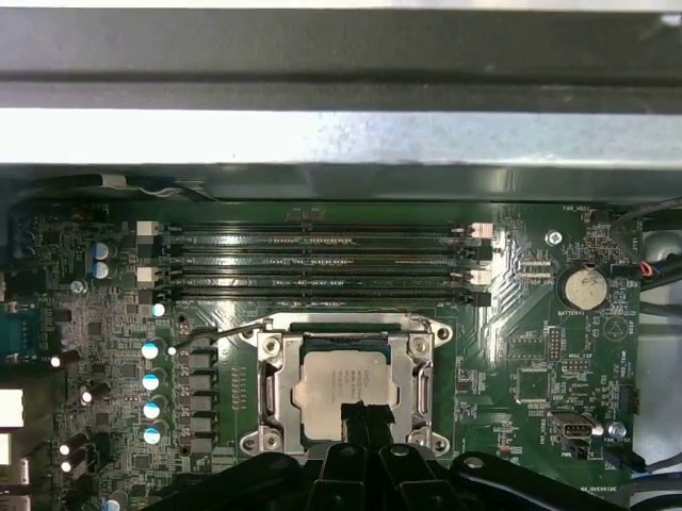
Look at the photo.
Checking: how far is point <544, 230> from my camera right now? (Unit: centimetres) 20.4 centimetres
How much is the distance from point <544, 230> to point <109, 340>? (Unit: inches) 8.7 inches
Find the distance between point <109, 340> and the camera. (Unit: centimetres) 20.7 centimetres
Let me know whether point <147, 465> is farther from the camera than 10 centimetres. yes
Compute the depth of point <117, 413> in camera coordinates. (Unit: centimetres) 20.9 centimetres
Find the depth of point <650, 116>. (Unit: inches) 2.1 inches
